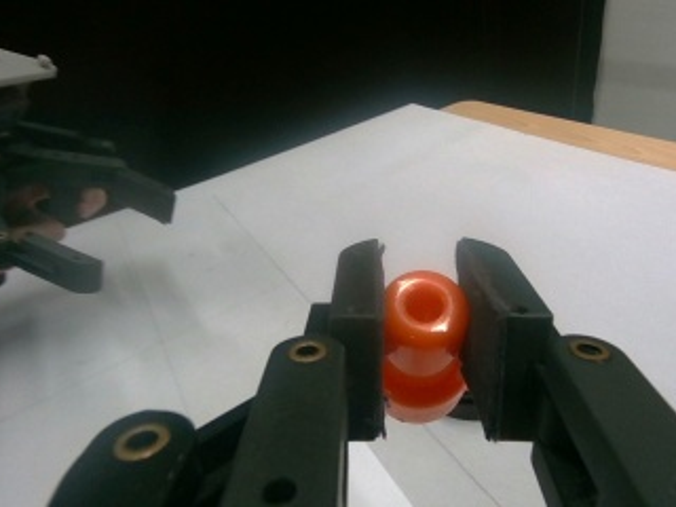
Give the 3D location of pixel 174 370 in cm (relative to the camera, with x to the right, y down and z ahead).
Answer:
(-9.7, 7.0, 28.2)

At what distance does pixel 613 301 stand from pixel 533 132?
31.2cm

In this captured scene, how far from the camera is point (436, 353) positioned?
0.297ft

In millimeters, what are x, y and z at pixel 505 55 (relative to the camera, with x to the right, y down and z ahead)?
(438, -515, 1157)

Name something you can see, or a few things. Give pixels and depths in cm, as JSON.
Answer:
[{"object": "orange stamp", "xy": [421, 345], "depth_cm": 9.0}]

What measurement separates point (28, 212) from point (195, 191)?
21.4 centimetres

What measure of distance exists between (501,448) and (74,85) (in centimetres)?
60.8

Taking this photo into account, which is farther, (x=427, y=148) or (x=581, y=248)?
(x=427, y=148)

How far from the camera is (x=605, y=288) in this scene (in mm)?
253

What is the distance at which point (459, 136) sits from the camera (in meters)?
0.489

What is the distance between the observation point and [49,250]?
0.247m

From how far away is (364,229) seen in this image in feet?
1.211

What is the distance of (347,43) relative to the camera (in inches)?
31.72

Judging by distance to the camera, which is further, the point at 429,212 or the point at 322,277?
the point at 429,212

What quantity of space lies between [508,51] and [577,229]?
1023 millimetres

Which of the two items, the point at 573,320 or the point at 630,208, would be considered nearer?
the point at 573,320

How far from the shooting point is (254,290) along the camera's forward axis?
33.3 cm

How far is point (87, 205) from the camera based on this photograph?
0.312 m
